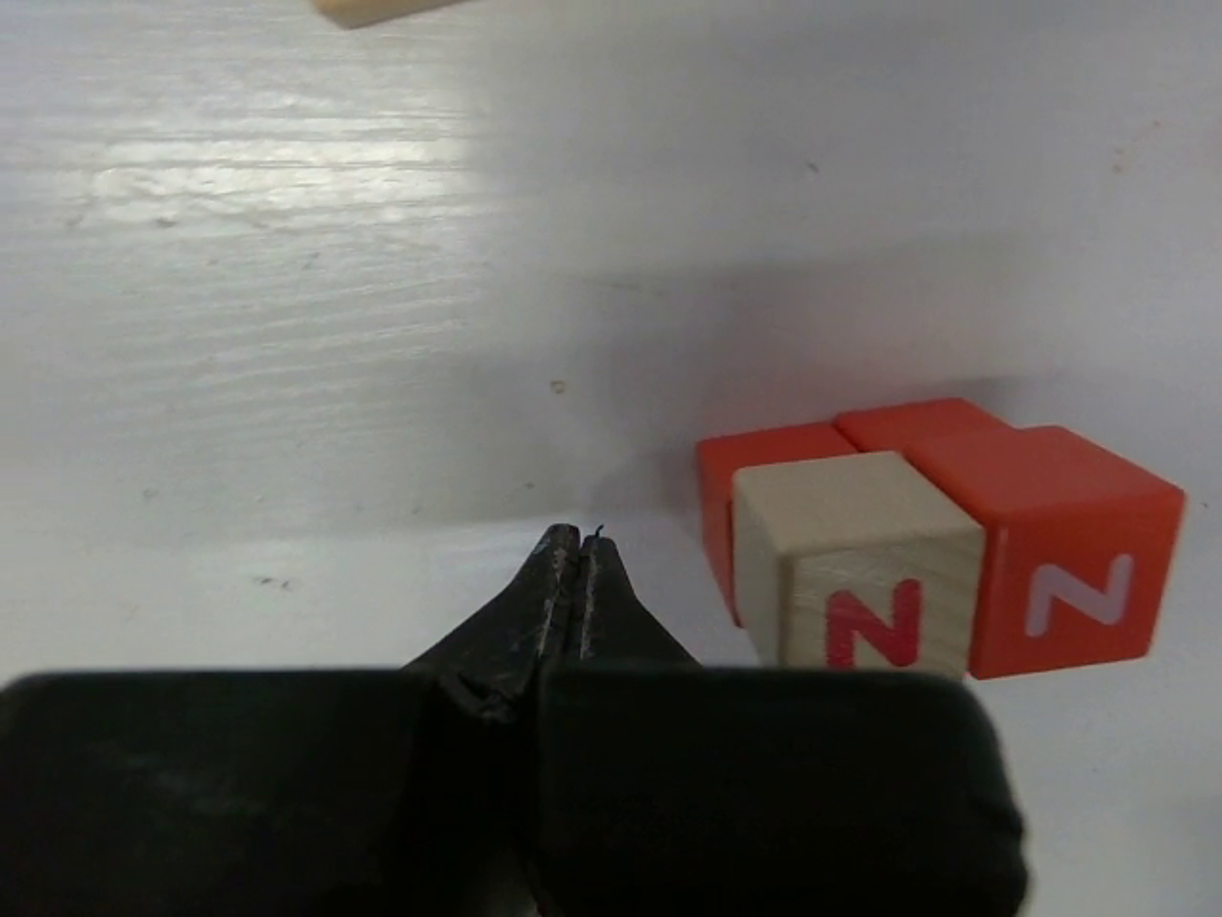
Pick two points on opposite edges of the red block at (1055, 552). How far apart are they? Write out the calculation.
Actual size ≈ 3.9 cm
Opposite edges: (1038, 429), (1072, 665)
Size in pixels = √((1072 − 1038)² + (665 − 429)²) = 238 px
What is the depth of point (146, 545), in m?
0.158
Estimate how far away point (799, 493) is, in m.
0.117
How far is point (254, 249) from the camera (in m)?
0.138
